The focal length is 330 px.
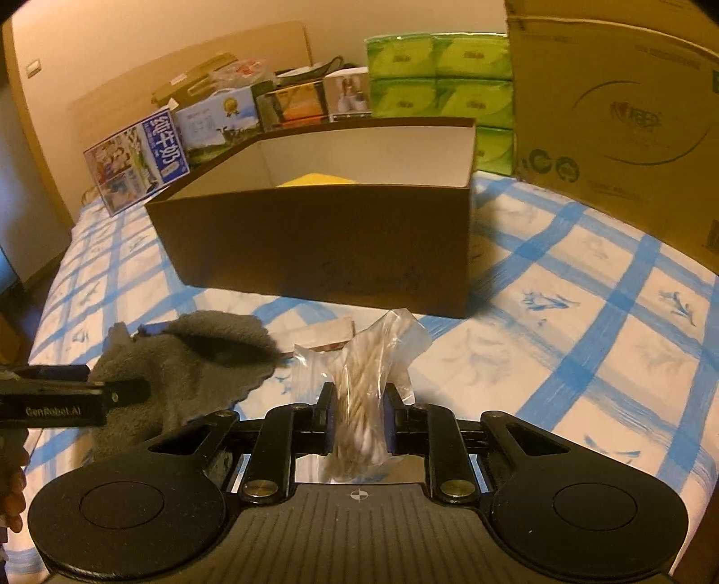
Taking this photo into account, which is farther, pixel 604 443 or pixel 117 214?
pixel 117 214

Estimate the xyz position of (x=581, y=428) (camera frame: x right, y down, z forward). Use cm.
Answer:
(15.1, 8.0, 18.1)

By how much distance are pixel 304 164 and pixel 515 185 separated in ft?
1.055

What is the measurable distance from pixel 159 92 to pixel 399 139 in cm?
139.0

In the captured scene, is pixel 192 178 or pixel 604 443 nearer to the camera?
pixel 604 443

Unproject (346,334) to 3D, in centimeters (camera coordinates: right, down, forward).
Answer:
(-1.0, 2.0, 27.5)

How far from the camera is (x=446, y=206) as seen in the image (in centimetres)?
21.1

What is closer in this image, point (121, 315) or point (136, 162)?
point (121, 315)

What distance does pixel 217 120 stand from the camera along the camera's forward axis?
0.755 meters

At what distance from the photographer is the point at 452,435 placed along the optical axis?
0.078m

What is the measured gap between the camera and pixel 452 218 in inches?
8.50

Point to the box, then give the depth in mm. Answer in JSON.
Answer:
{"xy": [324, 242], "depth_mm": 268}

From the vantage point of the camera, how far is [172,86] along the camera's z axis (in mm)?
1085

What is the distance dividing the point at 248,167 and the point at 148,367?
35.9cm

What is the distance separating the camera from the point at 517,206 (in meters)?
0.398

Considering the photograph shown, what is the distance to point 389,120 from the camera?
398 millimetres

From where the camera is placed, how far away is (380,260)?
0.262 m

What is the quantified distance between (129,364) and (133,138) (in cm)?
82.1
